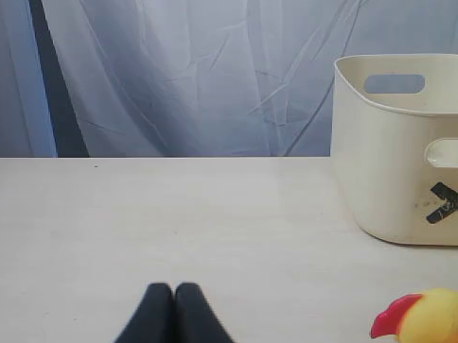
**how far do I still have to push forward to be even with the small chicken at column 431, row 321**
16.9 centimetres

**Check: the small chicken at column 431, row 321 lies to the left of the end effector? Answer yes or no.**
no

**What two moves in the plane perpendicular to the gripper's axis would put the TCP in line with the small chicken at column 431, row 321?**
right: 17.6 centimetres, down: 12.4 centimetres

